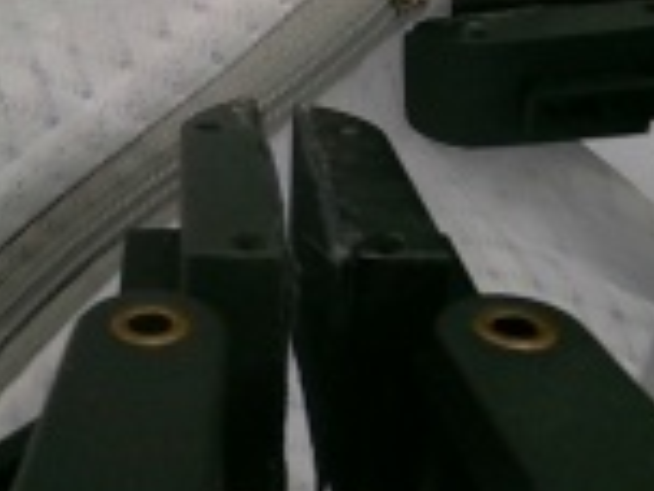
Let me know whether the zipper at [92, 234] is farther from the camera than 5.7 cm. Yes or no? yes
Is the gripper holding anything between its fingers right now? No, nothing visible
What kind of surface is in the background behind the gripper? It is a pale, whitish surface with small faint marks and a grey band running diagonally across it.
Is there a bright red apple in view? No, there isn't.
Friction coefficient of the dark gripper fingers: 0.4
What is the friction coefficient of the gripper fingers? 0.4
